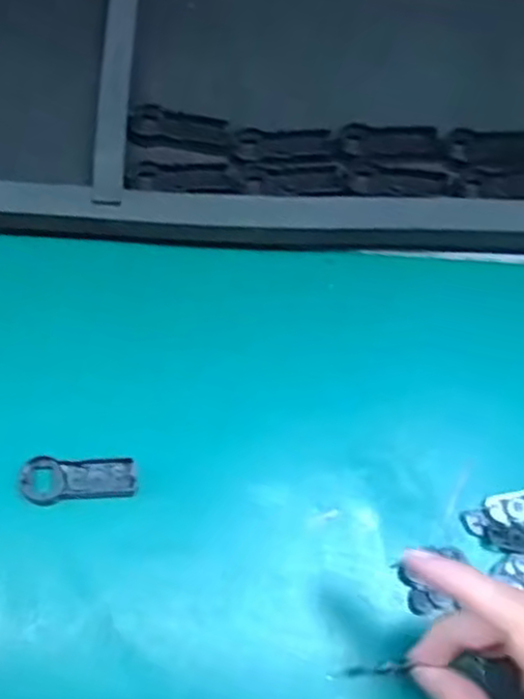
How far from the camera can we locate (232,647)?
322mm

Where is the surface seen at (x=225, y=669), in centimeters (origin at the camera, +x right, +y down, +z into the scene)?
(-1.7, 14.1, 31.8)

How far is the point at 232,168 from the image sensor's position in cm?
41.0

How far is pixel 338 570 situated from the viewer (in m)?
0.35

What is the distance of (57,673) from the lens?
308 mm

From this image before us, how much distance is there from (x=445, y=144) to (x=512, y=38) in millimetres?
86

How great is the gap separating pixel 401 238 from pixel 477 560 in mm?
168

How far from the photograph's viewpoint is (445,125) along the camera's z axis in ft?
1.44

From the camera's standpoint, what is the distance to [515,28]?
1.561ft

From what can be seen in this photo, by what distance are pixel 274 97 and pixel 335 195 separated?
7.1 cm

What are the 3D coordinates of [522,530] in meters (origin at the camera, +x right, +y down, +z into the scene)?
(0.117, 0.085, 0.364)

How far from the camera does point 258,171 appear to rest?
0.41 metres

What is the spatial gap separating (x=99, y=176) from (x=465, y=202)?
189 millimetres

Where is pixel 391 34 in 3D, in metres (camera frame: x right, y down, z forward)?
(0.070, -0.179, 0.473)

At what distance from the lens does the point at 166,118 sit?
41.4 centimetres

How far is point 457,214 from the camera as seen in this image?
41.9 cm
